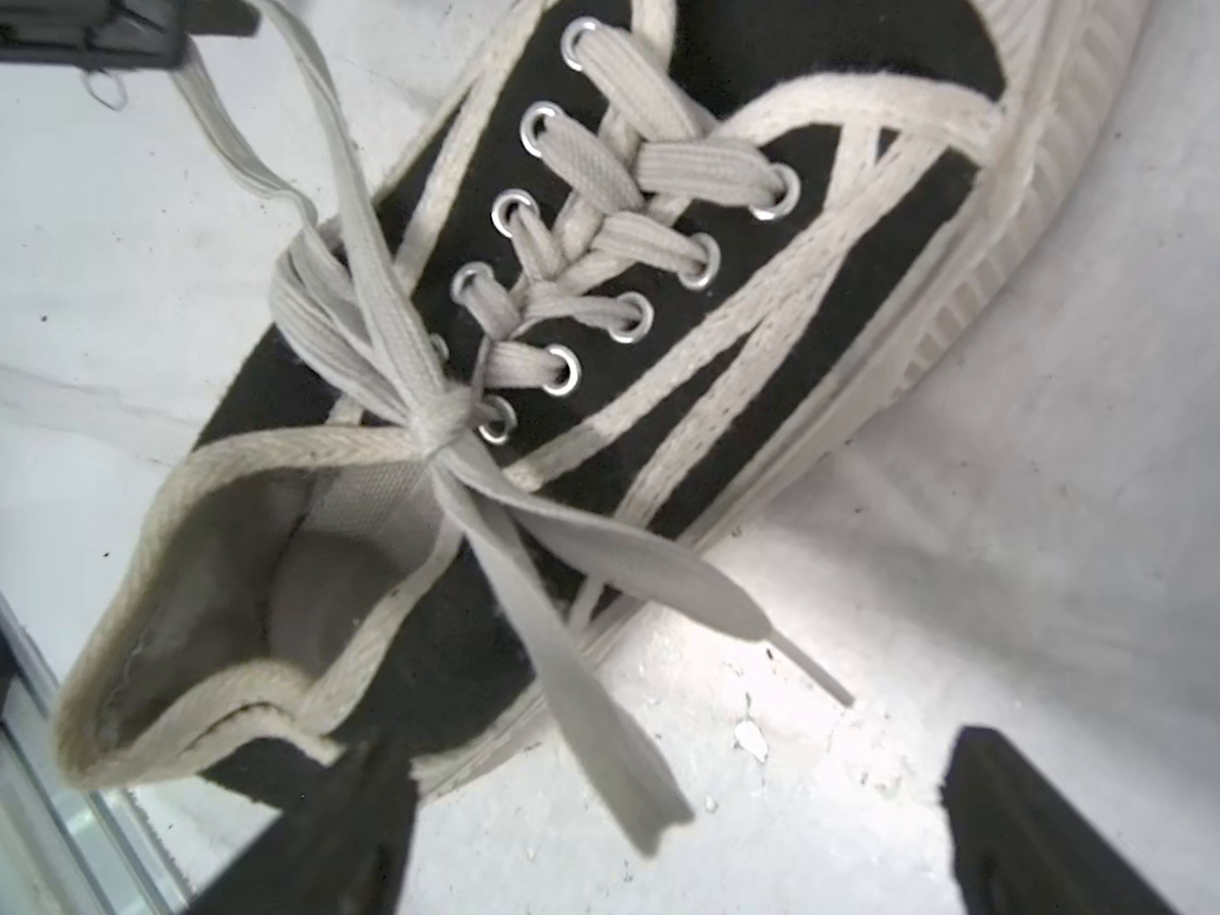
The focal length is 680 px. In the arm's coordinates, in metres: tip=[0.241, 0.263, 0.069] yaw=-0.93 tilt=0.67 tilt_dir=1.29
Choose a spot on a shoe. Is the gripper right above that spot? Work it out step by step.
Shoe: pixel (751, 153)
Going straight down, the gripper lands at: (796, 647)
Error right in the picture: about 0.006 m (measured parallel to the ground, though from here the point appears left of the landing spot)
Error up in the picture: about 0.083 m
Picture right, in the arm's axes = (cos(yaw), sin(yaw)) = (cos(-0.93), sin(-0.93)) = (0.598, -0.802)
Picture up, in the arm's axes = (-sin(yaw), cos(yaw)) = (0.802, 0.598)
Move = error right * picture right + error up * picture up = 0.006 * (0.598, -0.802) + 0.083 * (0.802, 0.598) = (0.070, 0.045) m
Target = tip + move = (0.241, 0.263) + (0.070, 0.045) = (0.311, 0.308) m
Distance to move = sqrt(0.070^2 + 0.045^2) = 0.083 m
Lined up (within 0.02 m)? 0.083 >= 0.02, so no
